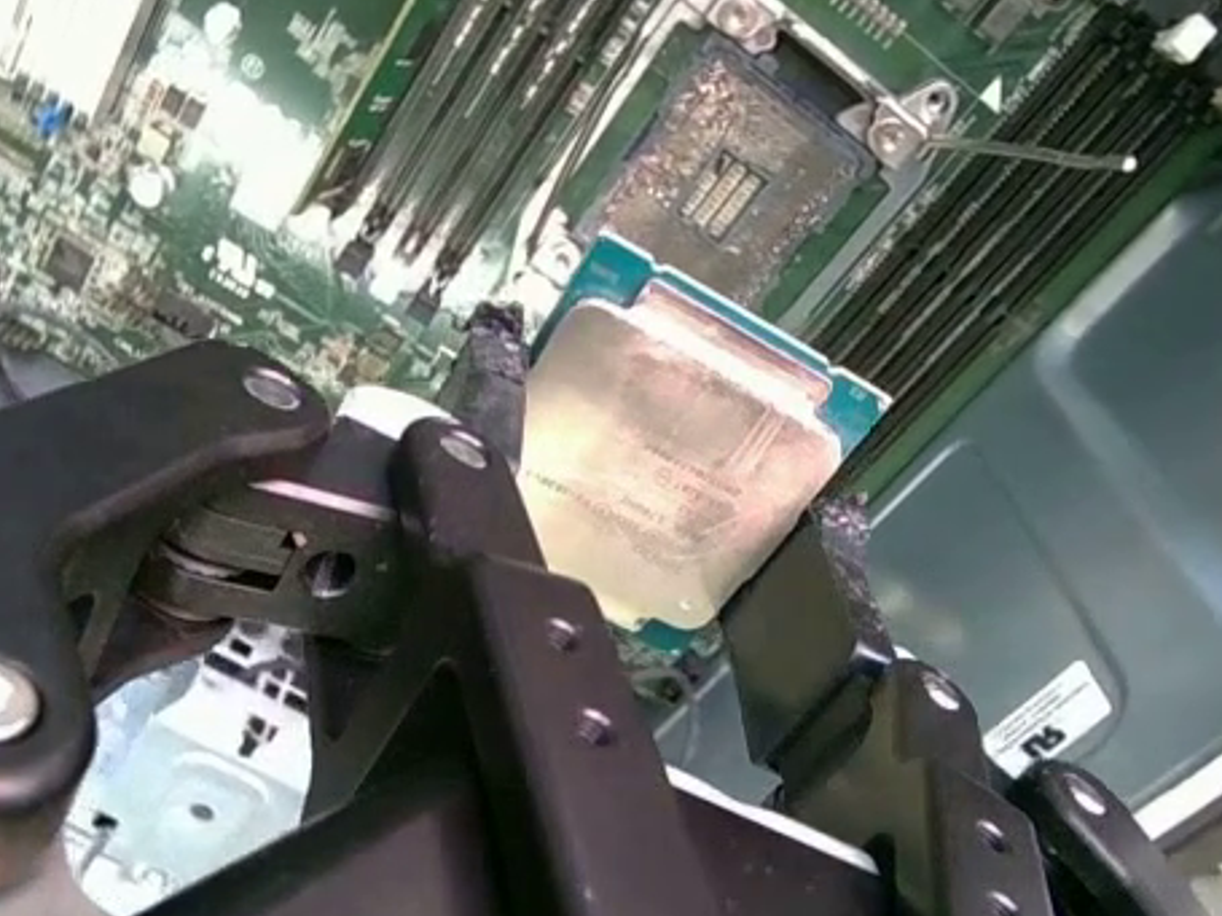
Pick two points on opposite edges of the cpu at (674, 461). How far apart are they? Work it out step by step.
Actual size ≈ 4.3 cm
Edge pixels: (526, 373), (789, 530)
Size in pixels = √((789 - 526)² + (530 - 373)²) = 306 px
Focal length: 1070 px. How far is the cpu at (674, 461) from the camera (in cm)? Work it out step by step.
Distance = focal length × actual size / size in pixels = 1070 × 4.3 / 306 = 15.0 cm
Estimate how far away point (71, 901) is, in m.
0.064
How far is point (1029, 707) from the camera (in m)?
0.217
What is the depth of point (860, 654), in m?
0.127
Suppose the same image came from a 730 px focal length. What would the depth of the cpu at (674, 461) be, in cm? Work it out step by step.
Distance = focal length × actual size / size in pixels = 730 × 4.3 / 306 = 10.3 cm
